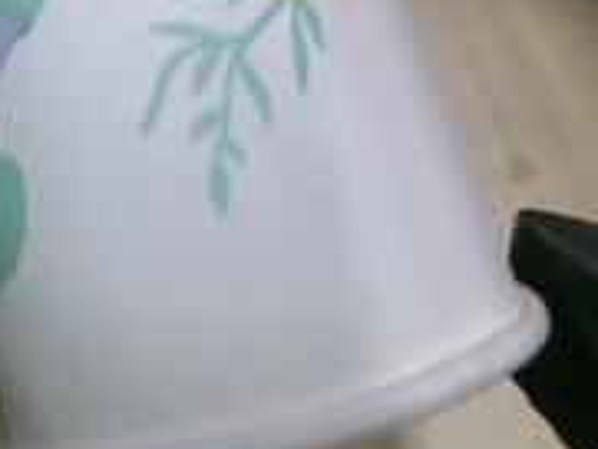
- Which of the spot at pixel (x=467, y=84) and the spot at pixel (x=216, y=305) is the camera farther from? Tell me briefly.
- I'd go with the spot at pixel (x=467, y=84).
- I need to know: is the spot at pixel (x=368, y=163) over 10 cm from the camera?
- no
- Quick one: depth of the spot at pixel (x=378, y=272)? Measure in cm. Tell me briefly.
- 6.5 cm, roughly.
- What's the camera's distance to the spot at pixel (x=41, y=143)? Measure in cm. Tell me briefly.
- I'd estimate 6.2 cm.
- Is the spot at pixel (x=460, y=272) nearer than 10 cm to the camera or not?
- yes
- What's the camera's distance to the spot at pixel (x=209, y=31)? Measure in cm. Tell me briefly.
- The camera is 6.2 cm from the spot at pixel (x=209, y=31).
